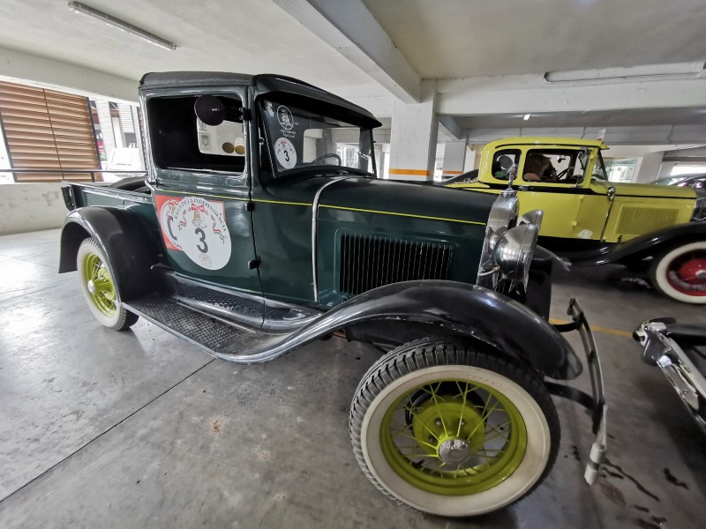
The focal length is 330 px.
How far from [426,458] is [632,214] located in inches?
203

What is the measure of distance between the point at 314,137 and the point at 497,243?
5.04 feet

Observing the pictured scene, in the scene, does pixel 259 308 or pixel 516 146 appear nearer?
pixel 259 308

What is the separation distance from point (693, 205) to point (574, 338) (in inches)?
140

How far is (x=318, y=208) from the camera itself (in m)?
2.05

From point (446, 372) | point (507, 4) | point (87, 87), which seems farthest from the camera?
point (87, 87)

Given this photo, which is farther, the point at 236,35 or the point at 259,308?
the point at 236,35

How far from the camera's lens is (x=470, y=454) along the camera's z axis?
145 centimetres

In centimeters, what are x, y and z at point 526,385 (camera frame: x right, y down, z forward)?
(69, 48, 130)

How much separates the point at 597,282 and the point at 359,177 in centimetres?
456

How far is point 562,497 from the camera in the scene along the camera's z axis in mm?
1601

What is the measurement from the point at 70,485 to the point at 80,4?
23.1ft

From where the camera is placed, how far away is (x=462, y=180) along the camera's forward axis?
27.1 ft

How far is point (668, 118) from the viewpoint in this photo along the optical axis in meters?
11.9

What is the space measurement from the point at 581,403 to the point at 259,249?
1979mm

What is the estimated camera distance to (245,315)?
236 centimetres

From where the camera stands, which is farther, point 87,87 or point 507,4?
point 87,87

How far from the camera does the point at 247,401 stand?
2193mm

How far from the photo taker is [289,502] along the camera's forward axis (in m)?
1.54

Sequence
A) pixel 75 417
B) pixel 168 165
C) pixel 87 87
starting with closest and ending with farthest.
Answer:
pixel 75 417
pixel 168 165
pixel 87 87

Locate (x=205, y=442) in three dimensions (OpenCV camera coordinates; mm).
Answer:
(-844, 1015, 1862)

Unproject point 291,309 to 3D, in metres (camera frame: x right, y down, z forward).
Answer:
(-0.43, 0.32, 2.30)

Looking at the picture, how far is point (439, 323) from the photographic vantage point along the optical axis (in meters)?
1.38
